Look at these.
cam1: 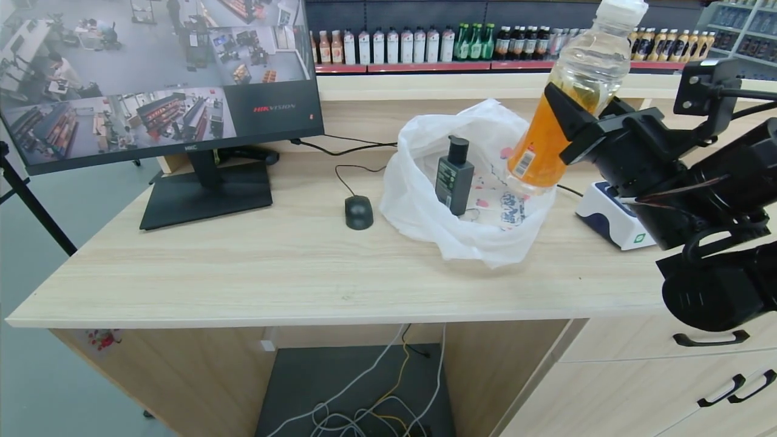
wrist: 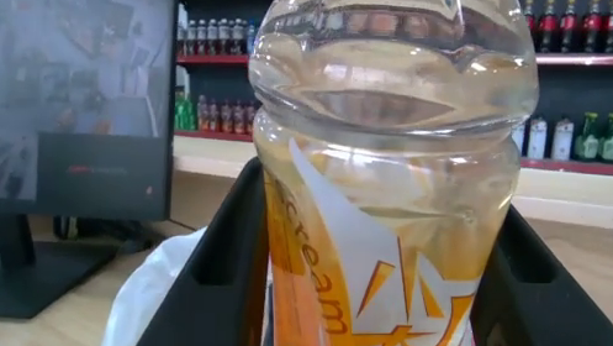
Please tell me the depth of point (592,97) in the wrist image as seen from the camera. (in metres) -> 1.64 m
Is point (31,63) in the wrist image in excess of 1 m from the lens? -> No
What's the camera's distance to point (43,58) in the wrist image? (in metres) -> 0.47 m
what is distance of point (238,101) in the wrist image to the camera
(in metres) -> 2.02 m
